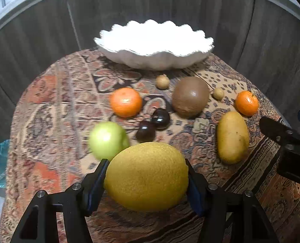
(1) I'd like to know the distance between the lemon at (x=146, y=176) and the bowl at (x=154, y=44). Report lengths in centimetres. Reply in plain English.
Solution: From the lemon at (x=146, y=176) to the bowl at (x=154, y=44) it is 37.4 centimetres.
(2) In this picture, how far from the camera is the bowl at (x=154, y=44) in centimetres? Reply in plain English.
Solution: The bowl at (x=154, y=44) has a depth from the camera of 34.1 centimetres.
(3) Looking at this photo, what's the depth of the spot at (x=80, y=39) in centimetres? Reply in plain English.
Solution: The scene depth at the spot at (x=80, y=39) is 38.6 centimetres.
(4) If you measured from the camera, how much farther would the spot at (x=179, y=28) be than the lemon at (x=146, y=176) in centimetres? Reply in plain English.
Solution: In this image, the spot at (x=179, y=28) is behind the lemon at (x=146, y=176) by roughly 26.0 centimetres.
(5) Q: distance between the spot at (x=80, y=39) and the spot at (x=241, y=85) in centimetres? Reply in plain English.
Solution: From the spot at (x=80, y=39) to the spot at (x=241, y=85) it is 55.1 centimetres.
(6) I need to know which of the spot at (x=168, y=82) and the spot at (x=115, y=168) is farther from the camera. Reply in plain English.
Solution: Of the pair the spot at (x=168, y=82) and the spot at (x=115, y=168), the one farther out is the spot at (x=168, y=82).
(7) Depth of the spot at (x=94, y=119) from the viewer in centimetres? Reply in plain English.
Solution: The camera sees the spot at (x=94, y=119) at a depth of 19.4 centimetres.
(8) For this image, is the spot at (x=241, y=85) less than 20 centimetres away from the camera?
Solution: no
